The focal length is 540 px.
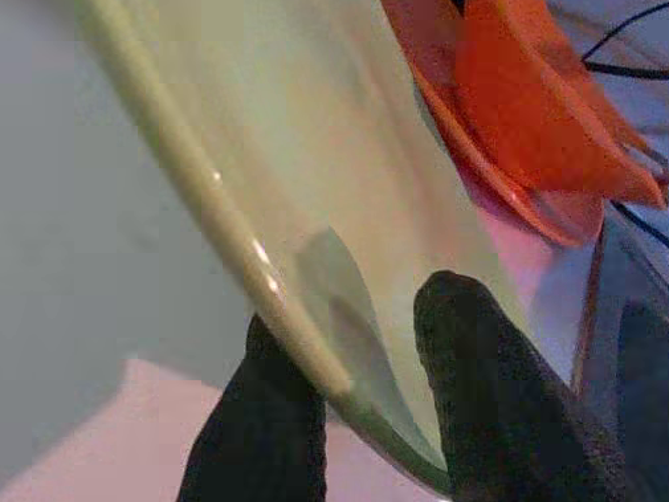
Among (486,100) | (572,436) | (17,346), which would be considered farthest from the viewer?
(486,100)

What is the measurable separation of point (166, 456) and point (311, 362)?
0.202ft

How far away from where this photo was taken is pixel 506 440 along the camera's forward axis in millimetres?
62

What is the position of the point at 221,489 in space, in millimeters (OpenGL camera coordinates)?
(-13, -27, -59)

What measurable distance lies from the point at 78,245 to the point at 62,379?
0.111ft

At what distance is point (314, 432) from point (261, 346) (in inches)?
0.59

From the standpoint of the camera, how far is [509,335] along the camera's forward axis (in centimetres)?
7.5

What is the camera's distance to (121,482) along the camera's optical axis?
105mm

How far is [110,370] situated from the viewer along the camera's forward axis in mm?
115

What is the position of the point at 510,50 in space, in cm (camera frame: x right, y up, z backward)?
(7.6, 8.6, -23.4)

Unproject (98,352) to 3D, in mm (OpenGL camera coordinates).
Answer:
(-52, -23, -116)

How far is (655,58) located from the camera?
1.359 feet

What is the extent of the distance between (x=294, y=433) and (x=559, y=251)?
28.4 cm

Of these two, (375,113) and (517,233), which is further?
(517,233)

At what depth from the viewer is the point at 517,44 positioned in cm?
23.2

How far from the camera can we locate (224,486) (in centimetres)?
6.0

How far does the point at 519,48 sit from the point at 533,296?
4.45 inches

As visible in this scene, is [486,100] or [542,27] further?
[542,27]

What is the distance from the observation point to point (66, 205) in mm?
131

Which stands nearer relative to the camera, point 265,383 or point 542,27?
point 265,383

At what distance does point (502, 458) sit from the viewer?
0.06m

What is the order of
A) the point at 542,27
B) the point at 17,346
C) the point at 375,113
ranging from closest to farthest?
the point at 17,346
the point at 375,113
the point at 542,27

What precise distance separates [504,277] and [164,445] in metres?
0.16
